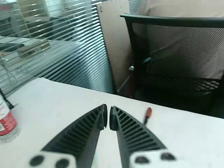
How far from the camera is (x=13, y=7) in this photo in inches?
25.14

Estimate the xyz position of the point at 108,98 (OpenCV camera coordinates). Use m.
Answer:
(-0.026, 0.050, 0.561)

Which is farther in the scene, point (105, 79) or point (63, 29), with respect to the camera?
point (105, 79)

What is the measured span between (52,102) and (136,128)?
1.749ft

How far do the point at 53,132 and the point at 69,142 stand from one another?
1.376 ft

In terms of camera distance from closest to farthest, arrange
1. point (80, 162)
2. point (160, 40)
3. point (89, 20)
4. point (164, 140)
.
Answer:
point (80, 162) < point (164, 140) < point (160, 40) < point (89, 20)

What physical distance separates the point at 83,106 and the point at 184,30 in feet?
1.553

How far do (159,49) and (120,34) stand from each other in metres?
0.469

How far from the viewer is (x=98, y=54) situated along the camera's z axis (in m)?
1.070

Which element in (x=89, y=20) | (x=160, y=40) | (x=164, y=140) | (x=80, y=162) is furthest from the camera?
(x=89, y=20)

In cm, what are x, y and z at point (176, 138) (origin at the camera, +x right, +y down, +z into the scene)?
(15.8, 13.9, 40.8)

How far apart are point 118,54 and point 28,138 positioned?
0.851 m

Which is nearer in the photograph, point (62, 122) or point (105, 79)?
point (62, 122)

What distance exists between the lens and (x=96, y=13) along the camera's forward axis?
98.1 centimetres

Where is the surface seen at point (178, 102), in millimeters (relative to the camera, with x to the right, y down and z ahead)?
(328, 96, 819)

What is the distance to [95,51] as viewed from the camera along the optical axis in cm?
104.2

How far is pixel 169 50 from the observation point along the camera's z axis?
2.274 ft

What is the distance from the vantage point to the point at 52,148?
8.6cm

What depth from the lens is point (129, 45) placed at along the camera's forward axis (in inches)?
48.37

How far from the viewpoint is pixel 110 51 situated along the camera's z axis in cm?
109.9

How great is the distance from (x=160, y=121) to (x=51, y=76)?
0.618 metres

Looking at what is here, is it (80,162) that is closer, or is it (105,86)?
(80,162)

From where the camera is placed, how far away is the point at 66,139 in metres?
0.095
